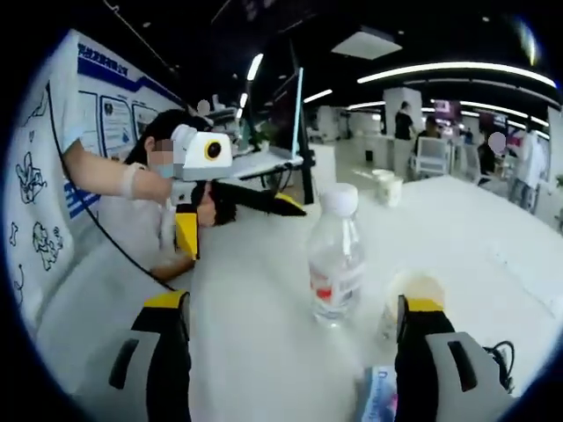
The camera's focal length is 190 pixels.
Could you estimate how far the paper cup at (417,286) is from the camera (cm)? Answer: 16.0 cm
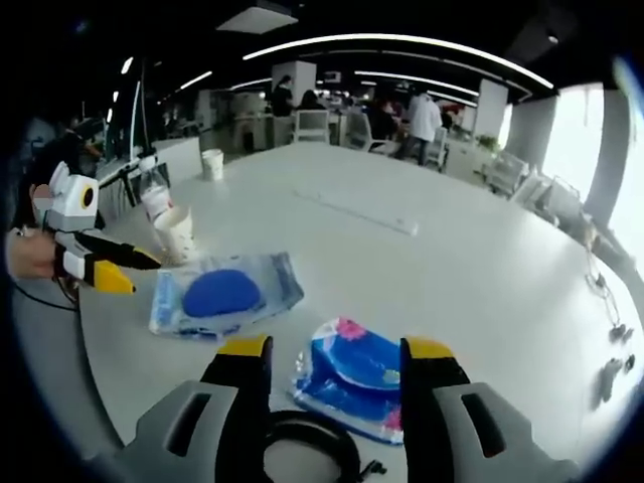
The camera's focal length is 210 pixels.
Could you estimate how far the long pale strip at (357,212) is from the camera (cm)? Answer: 46.0 cm
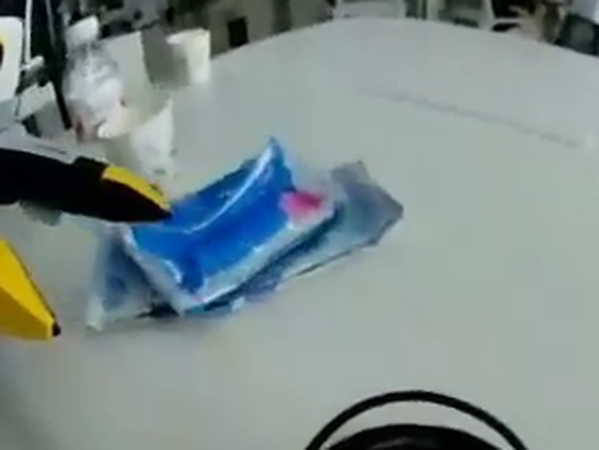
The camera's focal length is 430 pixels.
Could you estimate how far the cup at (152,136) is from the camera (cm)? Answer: 32.8 cm
